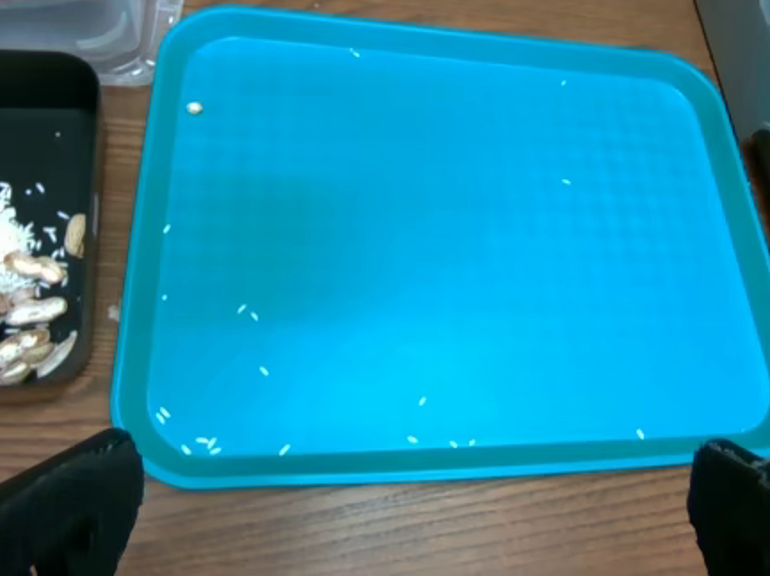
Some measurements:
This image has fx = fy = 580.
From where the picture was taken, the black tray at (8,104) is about 337 millimeters away.
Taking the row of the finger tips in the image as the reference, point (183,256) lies above it.
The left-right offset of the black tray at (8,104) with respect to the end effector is 241 millimeters left.
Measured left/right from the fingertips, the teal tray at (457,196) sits 27 millimeters right.
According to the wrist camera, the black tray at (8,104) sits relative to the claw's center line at 6 millimeters up.
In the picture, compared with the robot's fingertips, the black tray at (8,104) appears higher.
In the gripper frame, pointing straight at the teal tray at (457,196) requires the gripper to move down.
